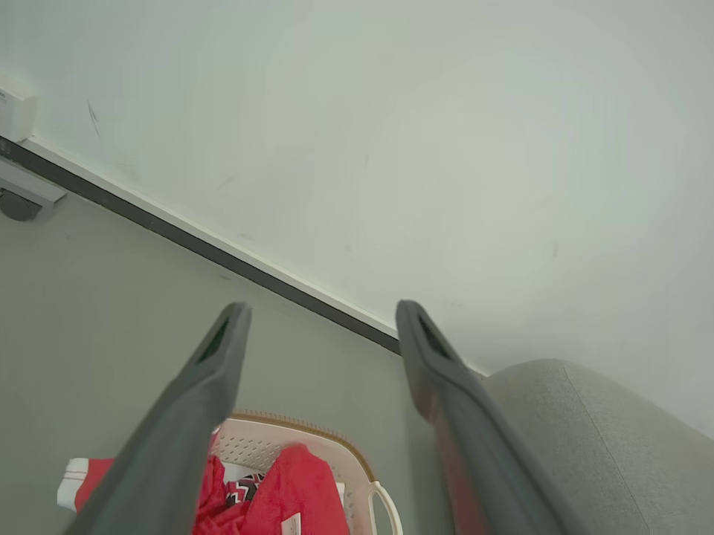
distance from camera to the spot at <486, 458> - 63 mm
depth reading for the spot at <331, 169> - 685 mm
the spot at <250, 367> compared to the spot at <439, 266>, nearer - the spot at <250, 367>
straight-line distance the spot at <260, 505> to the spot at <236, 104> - 607 mm
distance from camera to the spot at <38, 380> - 427 mm
